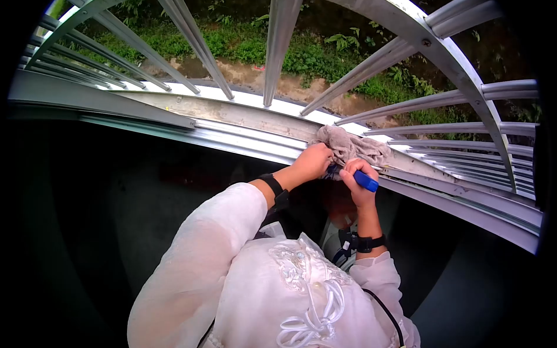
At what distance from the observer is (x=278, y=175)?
1.185 feet

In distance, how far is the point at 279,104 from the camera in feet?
1.653

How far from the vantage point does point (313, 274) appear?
227mm

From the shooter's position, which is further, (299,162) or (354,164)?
(299,162)

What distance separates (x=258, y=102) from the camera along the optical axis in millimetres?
492

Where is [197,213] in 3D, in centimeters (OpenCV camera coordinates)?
(-11.8, 5.9, 24.0)

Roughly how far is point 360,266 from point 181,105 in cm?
64.1

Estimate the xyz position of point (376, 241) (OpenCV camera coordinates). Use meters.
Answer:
(0.208, 0.145, 0.321)

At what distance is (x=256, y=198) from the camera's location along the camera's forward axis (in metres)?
0.306

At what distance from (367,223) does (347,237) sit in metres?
0.067

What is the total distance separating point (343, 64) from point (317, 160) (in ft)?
6.436

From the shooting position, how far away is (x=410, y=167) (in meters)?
0.595

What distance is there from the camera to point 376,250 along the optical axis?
31.6 cm

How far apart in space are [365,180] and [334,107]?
1878mm

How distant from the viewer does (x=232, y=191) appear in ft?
0.964

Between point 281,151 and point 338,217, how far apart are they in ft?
2.772

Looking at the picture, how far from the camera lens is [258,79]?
1804mm

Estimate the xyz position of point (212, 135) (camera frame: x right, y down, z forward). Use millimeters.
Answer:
(-186, -106, 475)

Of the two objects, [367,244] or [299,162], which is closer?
[367,244]

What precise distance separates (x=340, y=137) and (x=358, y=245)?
28.1 cm
